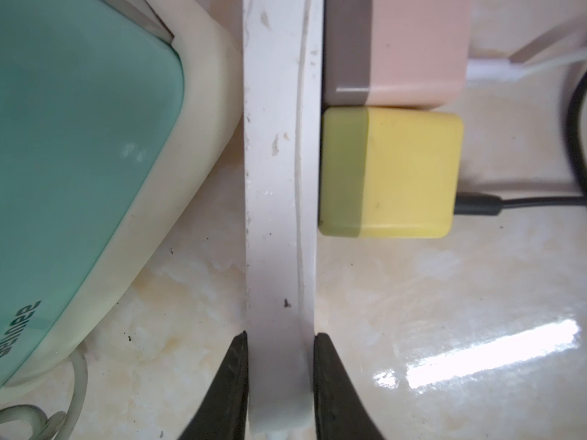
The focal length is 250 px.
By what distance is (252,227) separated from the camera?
0.07m

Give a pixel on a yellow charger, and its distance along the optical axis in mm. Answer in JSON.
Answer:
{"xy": [391, 173], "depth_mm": 81}

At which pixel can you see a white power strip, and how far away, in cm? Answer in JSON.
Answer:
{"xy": [276, 172], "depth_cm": 7.3}

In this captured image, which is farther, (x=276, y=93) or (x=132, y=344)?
(x=132, y=344)

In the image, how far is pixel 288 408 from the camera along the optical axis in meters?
0.09

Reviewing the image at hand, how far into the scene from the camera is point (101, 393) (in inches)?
6.83

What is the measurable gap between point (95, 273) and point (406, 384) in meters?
0.15

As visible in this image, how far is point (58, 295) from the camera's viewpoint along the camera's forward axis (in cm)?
10.0

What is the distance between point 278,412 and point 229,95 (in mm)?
108

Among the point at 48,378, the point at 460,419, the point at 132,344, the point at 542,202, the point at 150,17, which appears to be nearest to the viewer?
the point at 150,17

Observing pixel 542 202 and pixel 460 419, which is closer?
pixel 542 202

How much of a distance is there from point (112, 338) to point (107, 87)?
0.554ft

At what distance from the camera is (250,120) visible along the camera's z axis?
0.229 ft

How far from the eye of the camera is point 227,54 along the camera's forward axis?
87 mm

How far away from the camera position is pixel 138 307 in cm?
15.3

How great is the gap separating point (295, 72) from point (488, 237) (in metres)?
0.10

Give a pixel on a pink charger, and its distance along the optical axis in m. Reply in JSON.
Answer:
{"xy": [413, 53], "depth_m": 0.075}

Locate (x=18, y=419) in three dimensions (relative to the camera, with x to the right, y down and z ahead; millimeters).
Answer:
(-156, 106, 133)

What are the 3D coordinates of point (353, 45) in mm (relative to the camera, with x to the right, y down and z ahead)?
(18, -49, 73)

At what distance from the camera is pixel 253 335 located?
0.08 meters
